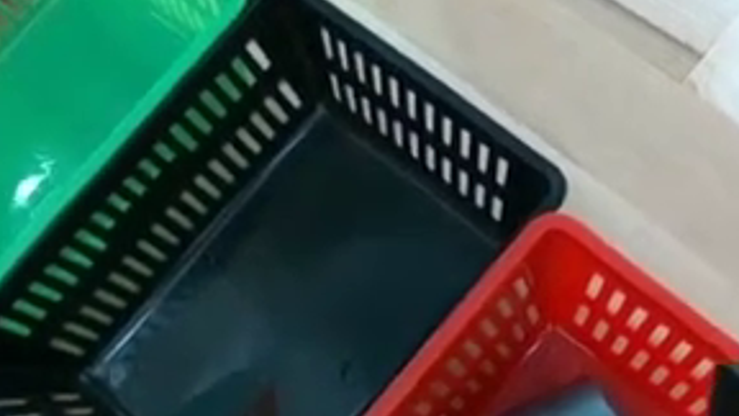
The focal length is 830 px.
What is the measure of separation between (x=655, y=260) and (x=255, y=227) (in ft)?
0.44

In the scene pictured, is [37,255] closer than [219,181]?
Yes

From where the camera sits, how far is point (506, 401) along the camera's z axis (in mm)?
261

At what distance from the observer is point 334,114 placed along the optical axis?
298 millimetres

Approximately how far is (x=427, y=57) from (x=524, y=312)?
4.22 inches

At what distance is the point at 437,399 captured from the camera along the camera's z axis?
0.746ft

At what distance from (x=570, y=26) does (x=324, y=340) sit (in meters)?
0.14

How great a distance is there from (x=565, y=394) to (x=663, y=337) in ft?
0.10

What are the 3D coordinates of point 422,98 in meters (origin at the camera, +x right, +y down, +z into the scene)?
(0.016, -0.031, 0.246)

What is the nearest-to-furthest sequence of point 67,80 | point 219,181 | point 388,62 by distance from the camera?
point 388,62 < point 219,181 < point 67,80

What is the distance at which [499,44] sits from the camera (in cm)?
30.0

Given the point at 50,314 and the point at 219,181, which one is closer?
the point at 50,314

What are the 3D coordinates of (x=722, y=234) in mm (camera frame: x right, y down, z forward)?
(115, 9, 264)

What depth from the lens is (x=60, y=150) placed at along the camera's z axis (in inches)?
12.51

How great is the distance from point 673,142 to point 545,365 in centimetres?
8.7

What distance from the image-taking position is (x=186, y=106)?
25.9 cm

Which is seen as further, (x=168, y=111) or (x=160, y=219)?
(x=160, y=219)

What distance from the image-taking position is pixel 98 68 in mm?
325

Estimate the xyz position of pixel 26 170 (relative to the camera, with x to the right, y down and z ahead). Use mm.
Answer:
(-125, -13, 318)

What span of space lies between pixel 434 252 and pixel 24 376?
13.4 centimetres

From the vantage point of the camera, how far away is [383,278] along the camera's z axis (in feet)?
0.91

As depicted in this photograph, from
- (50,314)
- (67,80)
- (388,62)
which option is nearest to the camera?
(388,62)

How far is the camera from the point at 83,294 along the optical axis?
10.63 inches
